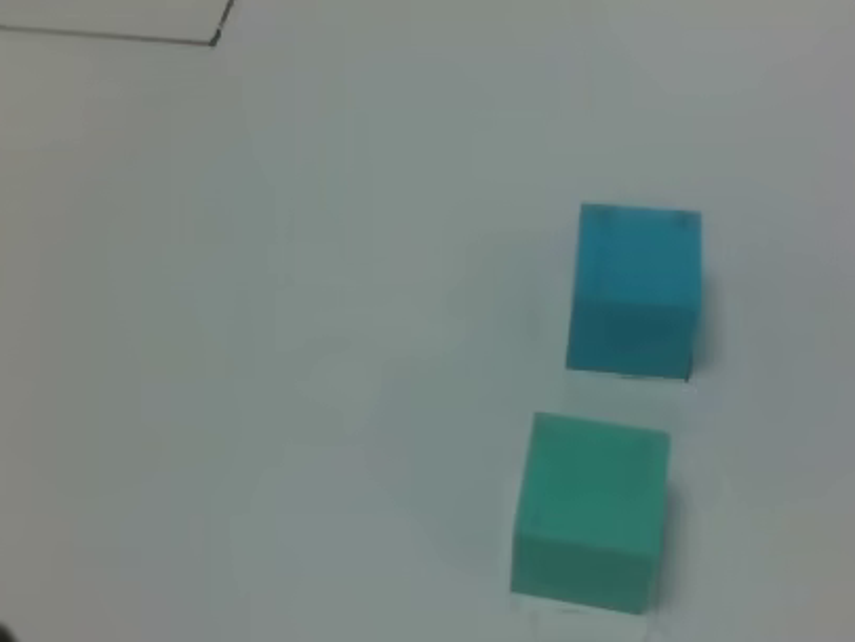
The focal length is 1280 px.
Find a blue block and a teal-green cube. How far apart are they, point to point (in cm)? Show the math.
Blue block: at (637, 266), depth ≈ 41.0 cm
Teal-green cube: at (594, 480), depth ≈ 36.4 cm
Offset in the image plane ≈ 6.7 cm
Depth offset = 41.0 − 36.4 = 4.6 cm
Straight-line distance = √(offset in the image plane² + depth offset²) = √(6.7² + 4.6²) = 8.1 cm
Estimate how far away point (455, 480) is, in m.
0.409
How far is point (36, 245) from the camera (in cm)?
47.4
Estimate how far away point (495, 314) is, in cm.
45.1
